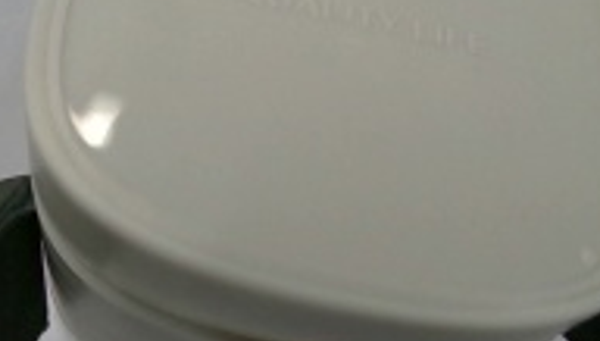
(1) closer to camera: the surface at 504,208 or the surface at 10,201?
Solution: The surface at 504,208.
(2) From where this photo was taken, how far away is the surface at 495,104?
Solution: ~0.072 m.
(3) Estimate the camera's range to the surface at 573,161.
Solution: ~0.072 m.
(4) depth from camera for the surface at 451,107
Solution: ~0.071 m.
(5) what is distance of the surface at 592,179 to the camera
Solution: ~0.072 m.
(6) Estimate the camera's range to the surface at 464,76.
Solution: ~0.073 m.
